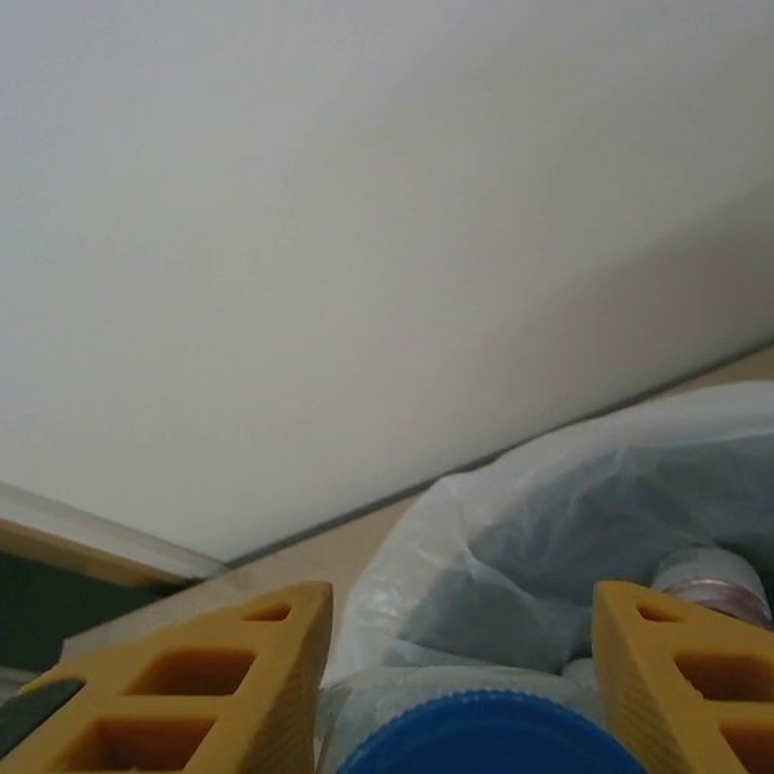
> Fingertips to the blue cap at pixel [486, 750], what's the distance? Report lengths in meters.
approximately 0.032 m
